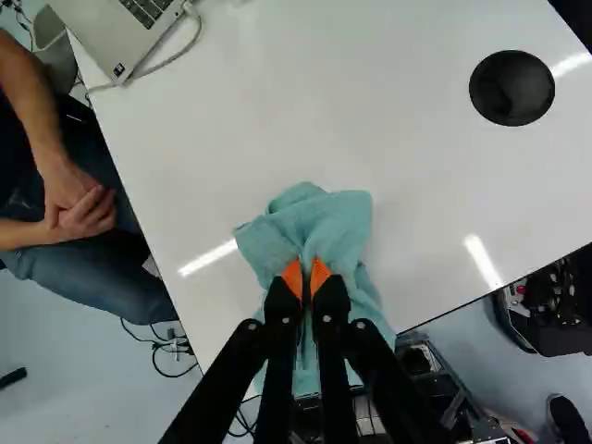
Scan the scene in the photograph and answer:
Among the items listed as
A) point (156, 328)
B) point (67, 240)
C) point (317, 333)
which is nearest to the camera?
point (317, 333)

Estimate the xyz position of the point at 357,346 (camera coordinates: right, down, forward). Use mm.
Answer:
(28, 61, 116)

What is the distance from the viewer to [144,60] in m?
0.339

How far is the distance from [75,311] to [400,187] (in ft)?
6.466

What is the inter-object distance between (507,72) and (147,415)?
1.925m

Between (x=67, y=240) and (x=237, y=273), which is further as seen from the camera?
(x=67, y=240)

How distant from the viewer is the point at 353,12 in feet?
0.925

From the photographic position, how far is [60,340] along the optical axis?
4.468ft

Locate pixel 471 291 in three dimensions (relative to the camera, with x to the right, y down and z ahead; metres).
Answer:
(0.184, 0.068, 0.243)

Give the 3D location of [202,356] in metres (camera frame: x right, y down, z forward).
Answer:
(-0.140, 0.172, 0.301)

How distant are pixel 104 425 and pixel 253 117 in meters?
2.005

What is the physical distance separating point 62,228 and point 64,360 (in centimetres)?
155.9

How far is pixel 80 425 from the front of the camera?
131.0cm

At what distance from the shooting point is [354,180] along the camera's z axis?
0.896ft

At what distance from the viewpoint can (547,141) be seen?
233mm

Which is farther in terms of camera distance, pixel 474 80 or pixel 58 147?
pixel 58 147

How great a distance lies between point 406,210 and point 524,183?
125mm

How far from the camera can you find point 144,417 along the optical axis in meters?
1.220

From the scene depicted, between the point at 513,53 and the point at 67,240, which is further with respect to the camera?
the point at 67,240

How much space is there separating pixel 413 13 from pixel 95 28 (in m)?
0.498

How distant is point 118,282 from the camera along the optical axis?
0.601 metres

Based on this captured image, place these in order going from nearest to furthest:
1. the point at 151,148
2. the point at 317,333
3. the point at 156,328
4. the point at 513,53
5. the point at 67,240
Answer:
the point at 317,333, the point at 513,53, the point at 151,148, the point at 67,240, the point at 156,328

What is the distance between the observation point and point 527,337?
79.2cm
